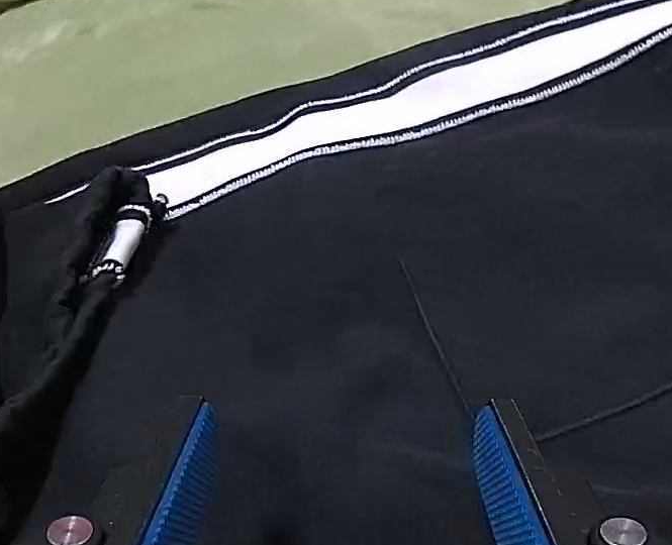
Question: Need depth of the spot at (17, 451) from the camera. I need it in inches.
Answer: Approximately 7.7 inches.

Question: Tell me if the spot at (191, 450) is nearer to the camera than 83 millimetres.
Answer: No

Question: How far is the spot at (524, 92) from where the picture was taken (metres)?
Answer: The spot at (524, 92) sits about 0.271 metres away.

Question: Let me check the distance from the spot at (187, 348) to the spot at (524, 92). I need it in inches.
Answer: Straight line: 7.3 inches.

